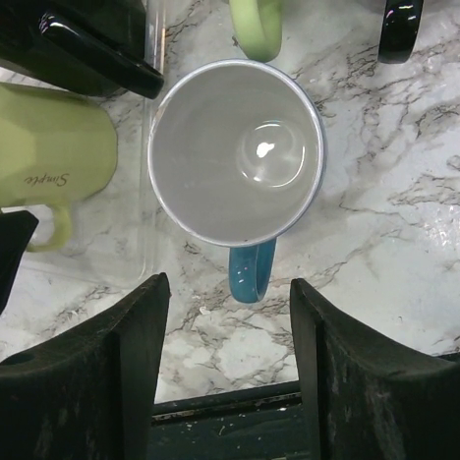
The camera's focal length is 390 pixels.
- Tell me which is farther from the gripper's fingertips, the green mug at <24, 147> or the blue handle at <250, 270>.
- The green mug
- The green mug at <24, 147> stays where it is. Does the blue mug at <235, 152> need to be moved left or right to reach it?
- Left
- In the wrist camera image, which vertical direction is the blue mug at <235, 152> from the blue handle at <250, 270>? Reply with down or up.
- Up
